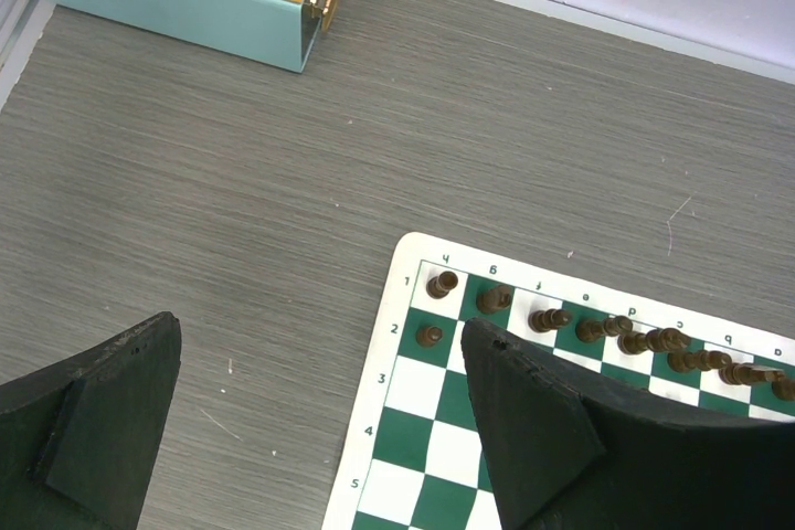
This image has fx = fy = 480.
The gripper needs to line up with the teal box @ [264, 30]; what side-to-side move does that take, in cm? Roughly is fine.
Left 4 centimeters.

The gripper needs to line up with the board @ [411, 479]; what side-to-side move does that take, in cm? Roughly is fine.
Right 6 centimeters.

how far till the fingertips are even with the teal box
Give it in cm. Roughly is fine.
About 28 centimeters.

